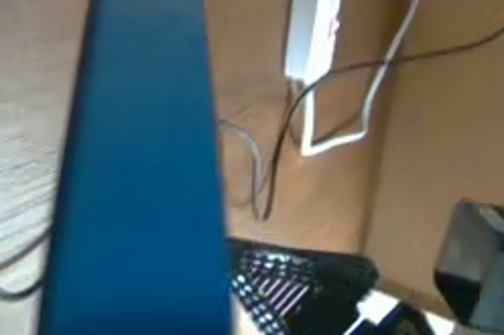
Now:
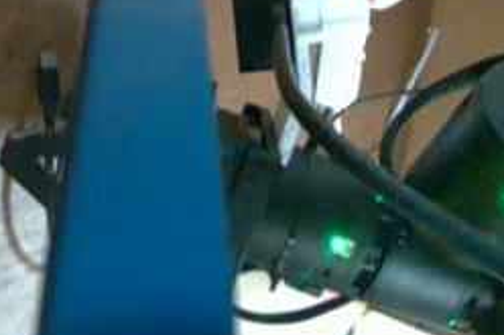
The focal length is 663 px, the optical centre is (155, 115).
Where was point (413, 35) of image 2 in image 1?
[392, 0]
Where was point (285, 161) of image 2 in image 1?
hidden
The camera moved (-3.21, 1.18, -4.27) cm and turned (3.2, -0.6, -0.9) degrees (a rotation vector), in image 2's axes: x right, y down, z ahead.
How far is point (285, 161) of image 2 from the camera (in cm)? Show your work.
Match in image 1: hidden, so can't triangulate
Estimated depth ≈ 27.5 cm
